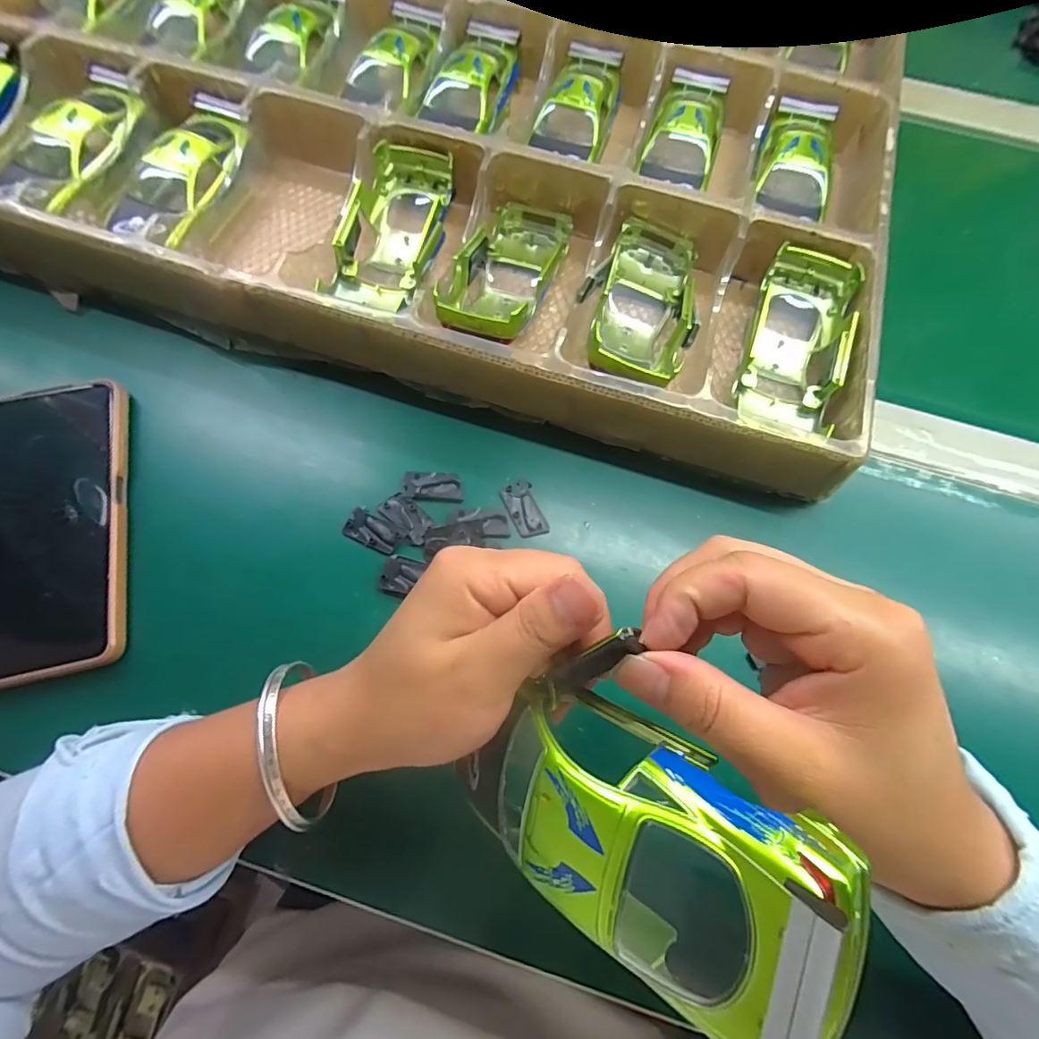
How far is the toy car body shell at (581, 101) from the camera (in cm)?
37.5
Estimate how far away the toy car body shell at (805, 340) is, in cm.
30.5
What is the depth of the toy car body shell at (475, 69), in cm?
38.5
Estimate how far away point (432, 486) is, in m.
0.29
